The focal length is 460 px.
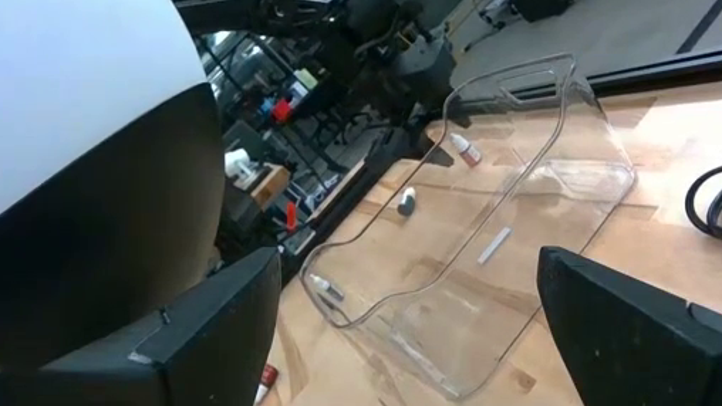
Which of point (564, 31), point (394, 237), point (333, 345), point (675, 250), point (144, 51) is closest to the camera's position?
point (144, 51)

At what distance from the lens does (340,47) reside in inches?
18.75

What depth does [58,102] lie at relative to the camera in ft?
0.34

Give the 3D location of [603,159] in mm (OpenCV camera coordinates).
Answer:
(207, -37, 387)

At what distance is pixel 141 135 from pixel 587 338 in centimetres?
11.1

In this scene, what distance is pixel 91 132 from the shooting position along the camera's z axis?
4.19 inches

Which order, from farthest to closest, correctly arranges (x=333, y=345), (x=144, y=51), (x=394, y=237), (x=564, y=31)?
(x=564, y=31) → (x=394, y=237) → (x=333, y=345) → (x=144, y=51)

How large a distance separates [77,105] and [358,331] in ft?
1.39

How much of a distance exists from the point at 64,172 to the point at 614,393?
120 millimetres

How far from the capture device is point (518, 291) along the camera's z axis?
355 millimetres

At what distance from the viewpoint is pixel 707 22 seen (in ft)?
6.08

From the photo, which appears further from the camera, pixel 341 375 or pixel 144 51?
pixel 341 375

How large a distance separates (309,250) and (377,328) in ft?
1.05

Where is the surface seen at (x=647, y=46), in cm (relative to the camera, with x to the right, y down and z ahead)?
(131.9, -72.2, 205.6)

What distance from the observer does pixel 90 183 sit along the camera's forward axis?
10.7cm

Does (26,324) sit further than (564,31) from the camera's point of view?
No

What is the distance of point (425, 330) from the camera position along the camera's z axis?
410 millimetres

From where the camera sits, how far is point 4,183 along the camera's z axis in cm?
9.6

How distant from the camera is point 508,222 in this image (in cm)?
42.9

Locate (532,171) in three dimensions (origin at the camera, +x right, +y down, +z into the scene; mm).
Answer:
(172, -32, 457)

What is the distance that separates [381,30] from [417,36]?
41 millimetres
